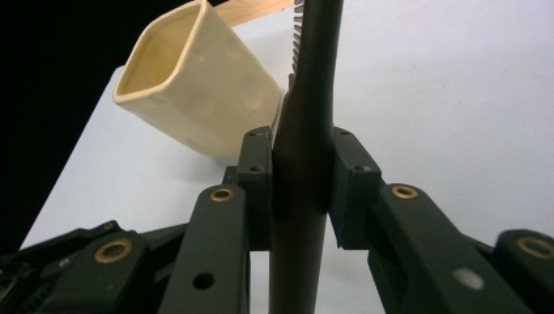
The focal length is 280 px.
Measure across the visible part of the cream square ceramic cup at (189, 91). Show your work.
True size ≈ 9.7 cm
Endpoints: (153, 126), (243, 43)
Size in pixels = √((243 - 153)² + (126 - 43)²) = 122 px
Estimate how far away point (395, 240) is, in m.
0.065
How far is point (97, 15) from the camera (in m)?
1.052
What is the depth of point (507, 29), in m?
0.189
